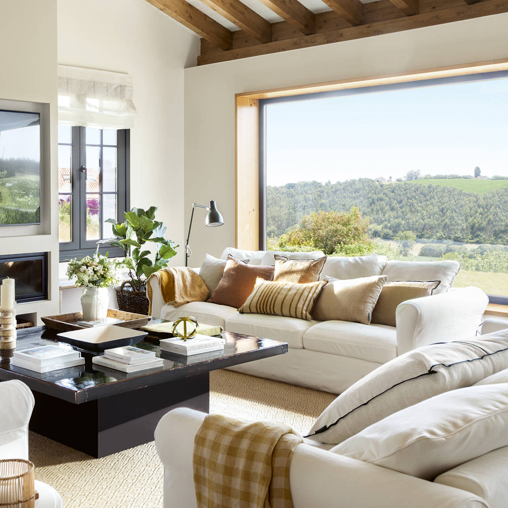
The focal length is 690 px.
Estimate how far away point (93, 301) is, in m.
3.896
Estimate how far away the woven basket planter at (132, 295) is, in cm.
580.9
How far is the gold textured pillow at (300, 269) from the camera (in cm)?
478.9
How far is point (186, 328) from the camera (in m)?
3.592
